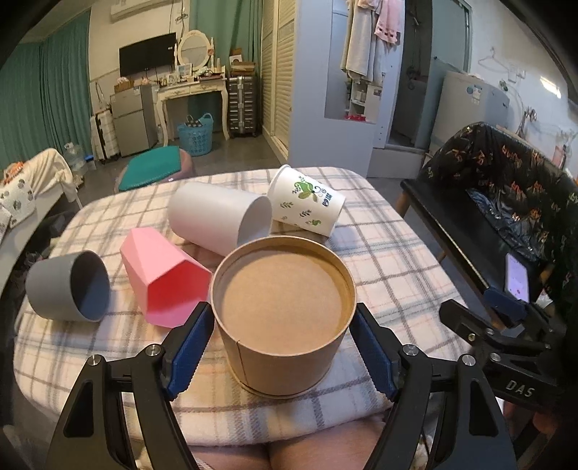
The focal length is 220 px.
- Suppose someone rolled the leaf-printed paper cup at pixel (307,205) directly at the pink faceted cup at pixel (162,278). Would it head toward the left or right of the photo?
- Left
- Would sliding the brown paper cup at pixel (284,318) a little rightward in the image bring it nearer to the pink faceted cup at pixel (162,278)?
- No
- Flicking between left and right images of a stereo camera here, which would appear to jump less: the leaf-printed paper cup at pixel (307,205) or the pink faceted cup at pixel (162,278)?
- The leaf-printed paper cup
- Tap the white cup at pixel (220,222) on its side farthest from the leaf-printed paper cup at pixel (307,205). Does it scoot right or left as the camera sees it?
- Right
